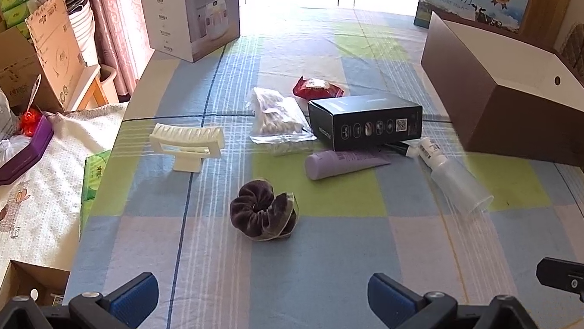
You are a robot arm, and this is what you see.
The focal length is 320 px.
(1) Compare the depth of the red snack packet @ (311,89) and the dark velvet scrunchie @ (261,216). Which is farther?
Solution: The red snack packet
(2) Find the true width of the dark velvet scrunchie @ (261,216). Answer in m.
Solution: Roughly 0.064 m
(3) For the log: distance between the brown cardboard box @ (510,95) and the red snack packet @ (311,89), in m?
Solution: Roughly 0.286 m
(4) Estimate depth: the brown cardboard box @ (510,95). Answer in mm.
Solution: Roughly 312 mm
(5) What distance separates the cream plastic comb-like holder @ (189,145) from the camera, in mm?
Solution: Roughly 360 mm
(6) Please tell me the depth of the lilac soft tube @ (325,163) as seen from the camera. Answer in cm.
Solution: Roughly 35.3 cm
